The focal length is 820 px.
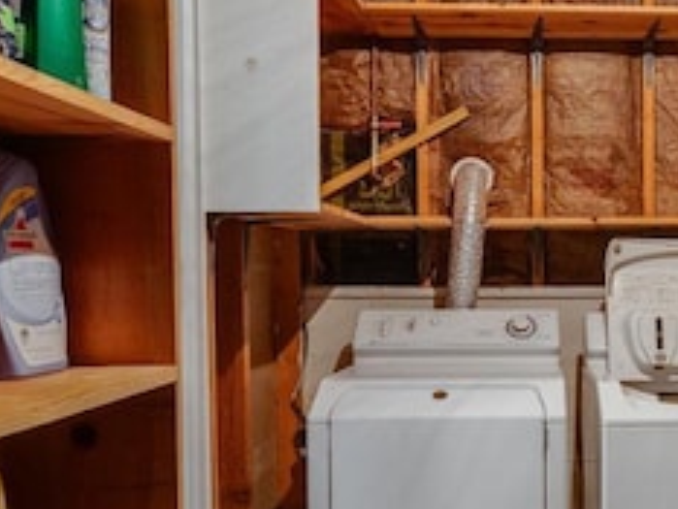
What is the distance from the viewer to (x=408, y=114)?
3028mm

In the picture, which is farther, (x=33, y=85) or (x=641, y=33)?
(x=641, y=33)

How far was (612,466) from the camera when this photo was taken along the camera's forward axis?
203cm

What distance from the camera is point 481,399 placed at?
2208 mm

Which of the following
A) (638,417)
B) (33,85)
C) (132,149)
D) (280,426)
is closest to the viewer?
(33,85)

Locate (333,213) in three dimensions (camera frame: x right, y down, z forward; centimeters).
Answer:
(0, -11, 231)

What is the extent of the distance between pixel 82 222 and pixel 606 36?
2168mm

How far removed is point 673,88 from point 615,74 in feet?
0.73

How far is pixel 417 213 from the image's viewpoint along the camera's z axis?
297cm

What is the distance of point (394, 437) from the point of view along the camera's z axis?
2207 mm

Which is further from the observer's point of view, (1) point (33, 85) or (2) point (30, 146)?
(2) point (30, 146)

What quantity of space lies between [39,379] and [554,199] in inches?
85.2

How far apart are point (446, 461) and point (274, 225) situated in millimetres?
956

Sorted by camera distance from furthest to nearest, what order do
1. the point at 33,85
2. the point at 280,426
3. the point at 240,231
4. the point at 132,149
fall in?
the point at 280,426 → the point at 240,231 → the point at 132,149 → the point at 33,85

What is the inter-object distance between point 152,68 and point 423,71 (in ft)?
6.21

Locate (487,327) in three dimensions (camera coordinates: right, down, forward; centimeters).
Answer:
(47, 23, 255)

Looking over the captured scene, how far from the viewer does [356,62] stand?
3.06 m

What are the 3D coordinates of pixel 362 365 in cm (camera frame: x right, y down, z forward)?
(9, 33, 257)

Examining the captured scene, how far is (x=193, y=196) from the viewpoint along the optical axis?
2117 millimetres

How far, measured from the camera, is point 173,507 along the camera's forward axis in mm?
1212

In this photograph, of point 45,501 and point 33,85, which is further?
point 45,501

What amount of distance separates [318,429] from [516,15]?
1469 millimetres

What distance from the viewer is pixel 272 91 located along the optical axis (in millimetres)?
2078
